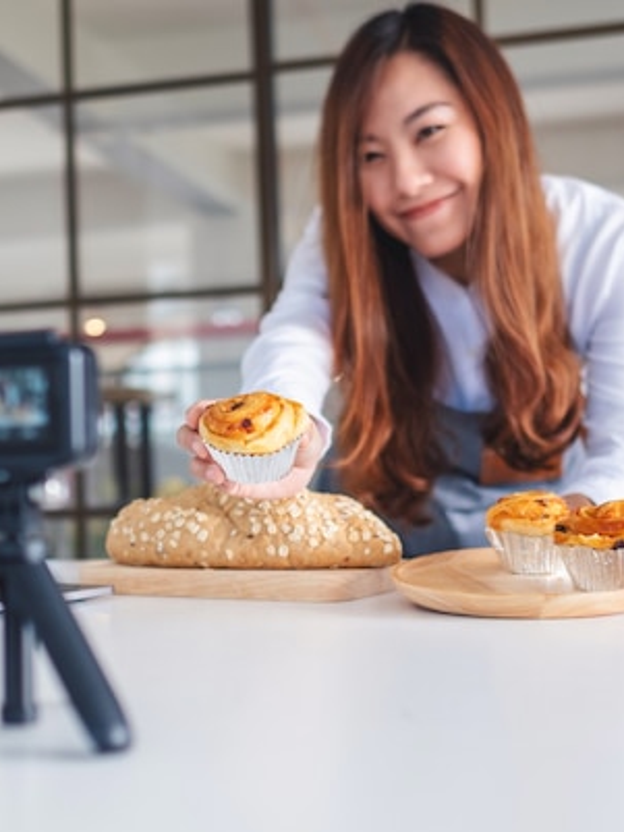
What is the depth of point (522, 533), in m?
0.97
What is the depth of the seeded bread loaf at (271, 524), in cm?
112.6
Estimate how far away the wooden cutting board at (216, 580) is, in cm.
104.9
